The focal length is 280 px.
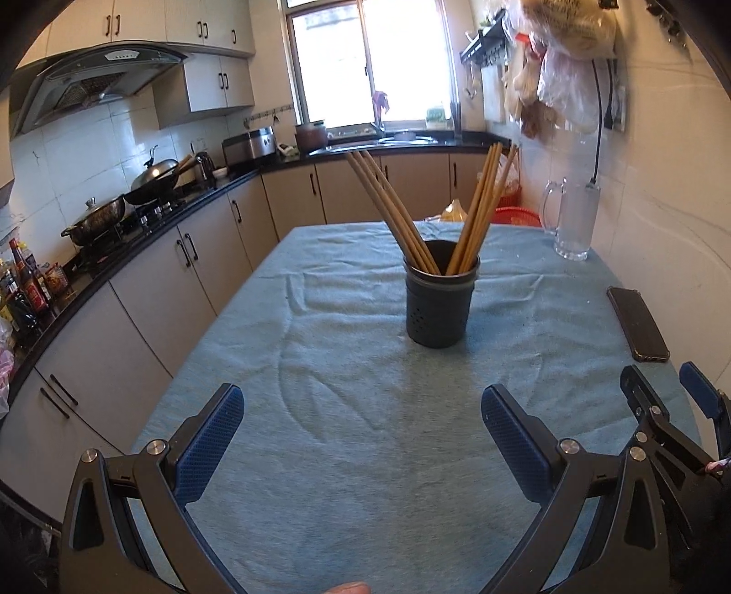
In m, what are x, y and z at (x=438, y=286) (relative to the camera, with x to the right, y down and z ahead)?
(0.072, -0.017, 0.264)

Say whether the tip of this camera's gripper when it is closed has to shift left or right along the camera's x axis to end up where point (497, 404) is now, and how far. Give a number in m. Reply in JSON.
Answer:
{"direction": "right", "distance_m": 0.052}

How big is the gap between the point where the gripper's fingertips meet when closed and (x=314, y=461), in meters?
0.149

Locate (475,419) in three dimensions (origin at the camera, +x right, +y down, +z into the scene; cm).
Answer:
(10.7, 11.0, 23.8)

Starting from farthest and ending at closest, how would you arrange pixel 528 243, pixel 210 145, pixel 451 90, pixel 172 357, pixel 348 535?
pixel 210 145, pixel 451 90, pixel 172 357, pixel 528 243, pixel 348 535

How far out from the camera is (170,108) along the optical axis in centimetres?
104.2

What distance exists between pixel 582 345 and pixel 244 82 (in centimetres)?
237.0

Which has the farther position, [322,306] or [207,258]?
[207,258]

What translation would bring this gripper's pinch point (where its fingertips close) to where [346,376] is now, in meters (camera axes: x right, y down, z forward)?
(-0.019, 0.044, 0.170)

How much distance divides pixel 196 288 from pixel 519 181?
1.558 metres

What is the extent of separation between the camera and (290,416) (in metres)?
0.265

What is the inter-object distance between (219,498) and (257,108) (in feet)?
7.676

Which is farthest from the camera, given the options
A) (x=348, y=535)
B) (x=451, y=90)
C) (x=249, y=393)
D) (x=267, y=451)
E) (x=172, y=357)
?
(x=451, y=90)

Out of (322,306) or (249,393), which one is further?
(322,306)

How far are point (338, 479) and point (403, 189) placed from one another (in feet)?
4.841

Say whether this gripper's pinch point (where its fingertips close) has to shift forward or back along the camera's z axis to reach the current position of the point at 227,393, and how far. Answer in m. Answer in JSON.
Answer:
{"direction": "back", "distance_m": 0.032}

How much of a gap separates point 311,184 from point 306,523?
1604 mm

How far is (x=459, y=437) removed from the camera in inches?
8.95

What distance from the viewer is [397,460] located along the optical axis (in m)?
0.218

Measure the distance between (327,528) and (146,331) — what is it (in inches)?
38.53

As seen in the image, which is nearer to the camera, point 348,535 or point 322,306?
point 348,535

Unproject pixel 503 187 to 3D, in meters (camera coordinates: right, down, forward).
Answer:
(0.143, -0.121, 0.246)

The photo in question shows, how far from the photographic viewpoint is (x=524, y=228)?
1.811 ft

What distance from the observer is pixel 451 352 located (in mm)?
311

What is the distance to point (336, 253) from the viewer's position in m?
0.532

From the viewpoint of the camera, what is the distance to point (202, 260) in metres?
1.091

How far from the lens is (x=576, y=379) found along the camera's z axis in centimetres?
24.4
